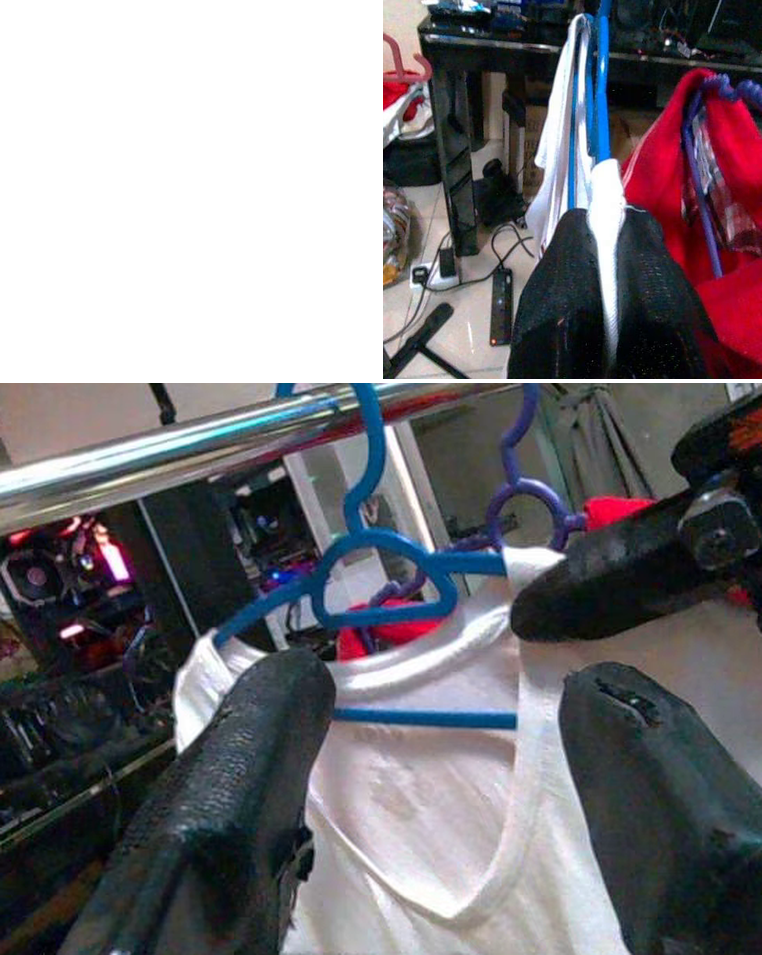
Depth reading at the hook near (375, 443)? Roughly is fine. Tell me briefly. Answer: 9 inches, roughly.
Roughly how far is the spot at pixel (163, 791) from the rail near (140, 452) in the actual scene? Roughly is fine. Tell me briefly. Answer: The distance is about 7 inches.
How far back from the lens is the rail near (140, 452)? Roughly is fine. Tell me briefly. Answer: It's roughly 8 inches from the lens.
